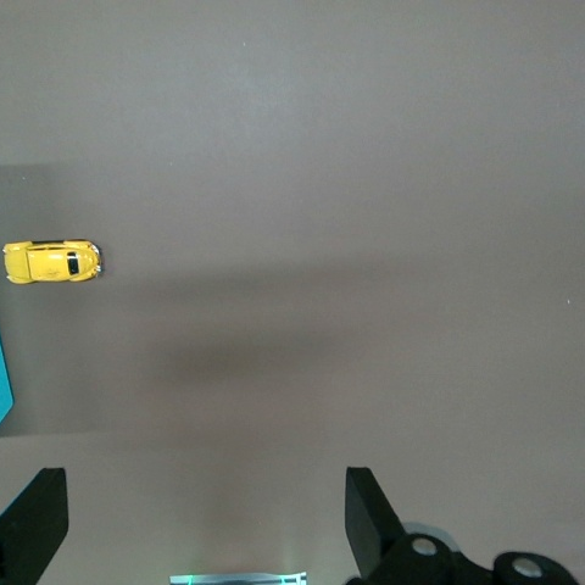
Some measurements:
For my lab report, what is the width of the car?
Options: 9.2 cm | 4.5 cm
4.5 cm
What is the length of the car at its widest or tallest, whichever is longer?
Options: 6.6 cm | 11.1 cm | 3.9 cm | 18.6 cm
11.1 cm
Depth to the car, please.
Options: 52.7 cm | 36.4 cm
52.7 cm
